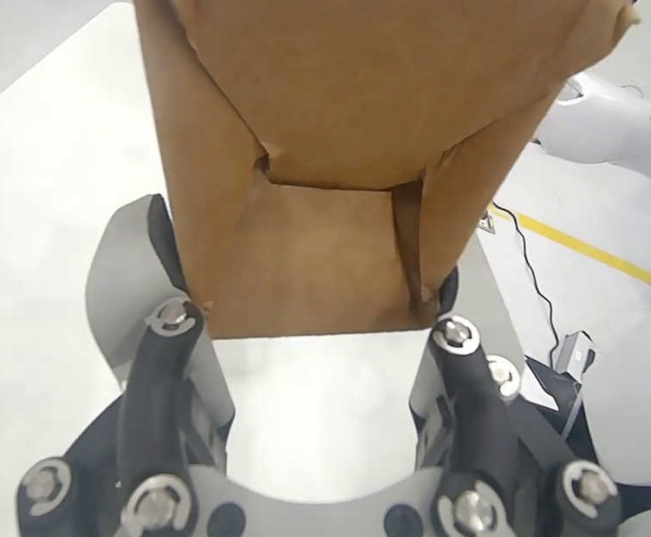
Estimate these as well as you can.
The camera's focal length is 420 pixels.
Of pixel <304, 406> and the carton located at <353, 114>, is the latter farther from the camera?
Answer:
no
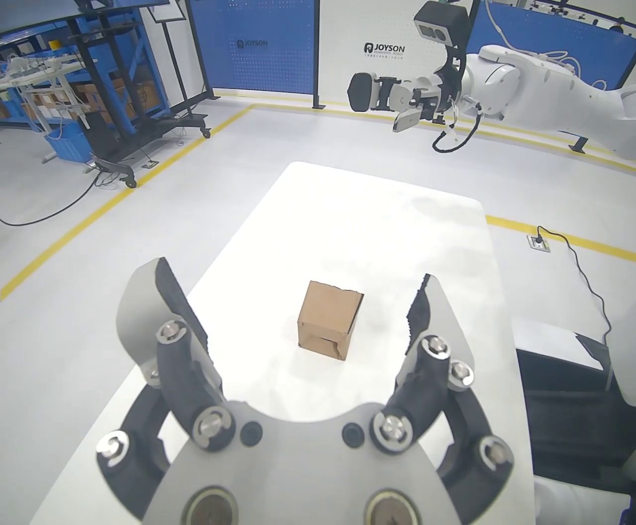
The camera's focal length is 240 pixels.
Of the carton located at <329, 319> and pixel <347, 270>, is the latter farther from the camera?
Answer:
yes
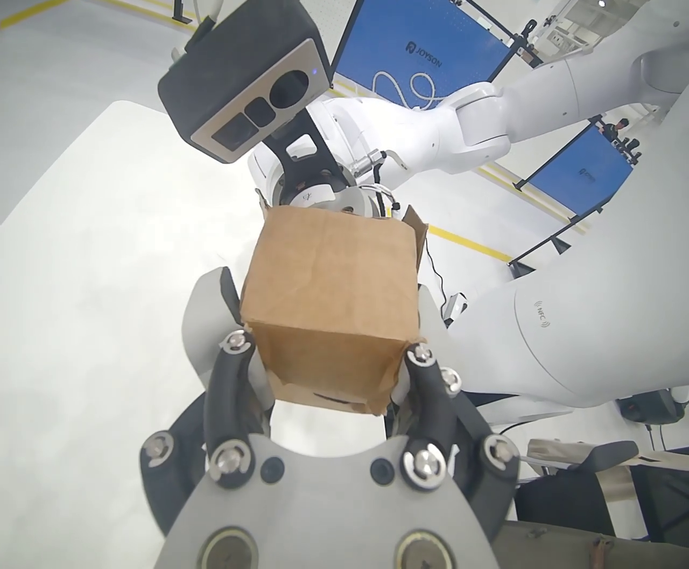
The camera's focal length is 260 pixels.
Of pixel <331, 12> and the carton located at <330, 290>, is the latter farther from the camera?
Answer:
no
